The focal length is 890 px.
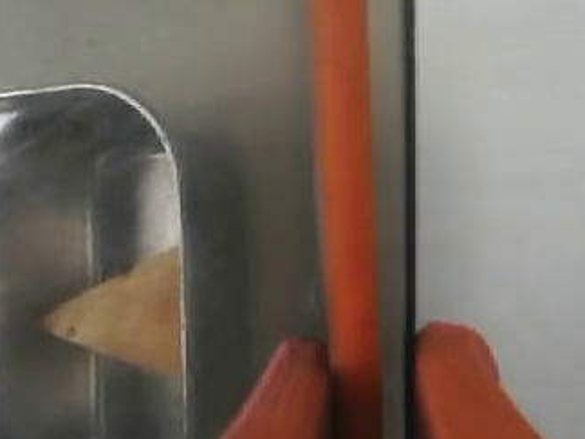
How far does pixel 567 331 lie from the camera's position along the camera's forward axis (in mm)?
288

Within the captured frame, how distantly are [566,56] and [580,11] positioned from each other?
1.6 cm

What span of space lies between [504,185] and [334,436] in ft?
0.671

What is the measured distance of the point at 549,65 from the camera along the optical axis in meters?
0.294

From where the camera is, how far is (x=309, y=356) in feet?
0.356

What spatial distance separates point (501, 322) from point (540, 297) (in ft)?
0.052

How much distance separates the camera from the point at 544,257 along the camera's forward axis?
29.2 centimetres

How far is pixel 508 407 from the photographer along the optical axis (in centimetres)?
9.5

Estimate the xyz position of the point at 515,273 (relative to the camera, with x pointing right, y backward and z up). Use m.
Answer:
(0.075, -0.296, -0.018)

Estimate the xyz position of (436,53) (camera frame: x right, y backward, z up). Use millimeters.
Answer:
(51, -311, 59)

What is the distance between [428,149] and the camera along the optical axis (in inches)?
12.25

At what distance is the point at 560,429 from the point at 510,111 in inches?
4.18

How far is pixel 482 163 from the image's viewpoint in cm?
30.2

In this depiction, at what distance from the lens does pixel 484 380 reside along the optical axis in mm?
100

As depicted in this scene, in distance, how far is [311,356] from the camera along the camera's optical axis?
0.108m

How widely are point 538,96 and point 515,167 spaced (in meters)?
0.025

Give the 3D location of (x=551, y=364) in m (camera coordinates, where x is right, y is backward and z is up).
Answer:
(0.085, -0.290, -0.047)

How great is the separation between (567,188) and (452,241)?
0.142 ft
